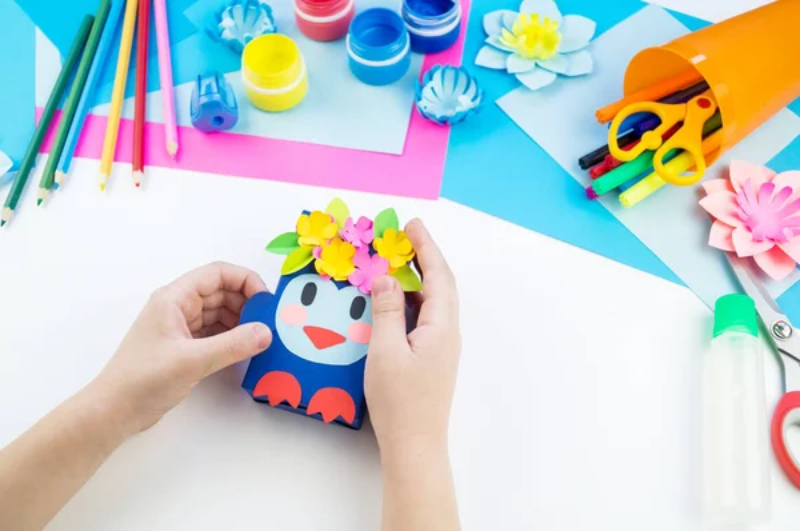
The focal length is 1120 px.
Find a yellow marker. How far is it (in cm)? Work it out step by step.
Location: (672, 168)
Endpoints: (620, 203), (722, 135)
Size in the image = sqrt((722 - 620)^2 + (203 - 135)^2) = 123 px
True size ≈ 7.7 cm
Depth = focal length * true size / size in the image = 1120 * 7.7 / 123 = 70.1 cm
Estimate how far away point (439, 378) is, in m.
0.606
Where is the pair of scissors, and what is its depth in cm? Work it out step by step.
Location: (676, 142)
Endpoints: (608, 150), (715, 111)
Size in the image = sqrt((715 - 608)^2 + (150 - 111)^2) = 114 px
True size ≈ 7.0 cm
Depth = focal length * true size / size in the image = 1120 * 7.0 / 114 = 68.8 cm
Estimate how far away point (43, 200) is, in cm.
71.2
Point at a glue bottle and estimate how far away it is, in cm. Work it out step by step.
Location: (736, 420)
Endpoints: (734, 295), (736, 527)
Size in the image = sqrt((736 - 734)^2 + (527 - 295)^2) = 232 px
True size ≈ 13.2 cm
Depth = focal length * true size / size in the image = 1120 * 13.2 / 232 = 63.7 cm
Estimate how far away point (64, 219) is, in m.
0.707
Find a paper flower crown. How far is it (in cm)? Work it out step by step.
Location: (348, 247)
Endpoints: (274, 239), (412, 258)
Size in the image = sqrt((412 - 274)^2 + (258 - 239)^2) = 139 px
True size ≈ 8.1 cm
Depth = focal length * true size / size in the image = 1120 * 8.1 / 139 = 65.3 cm
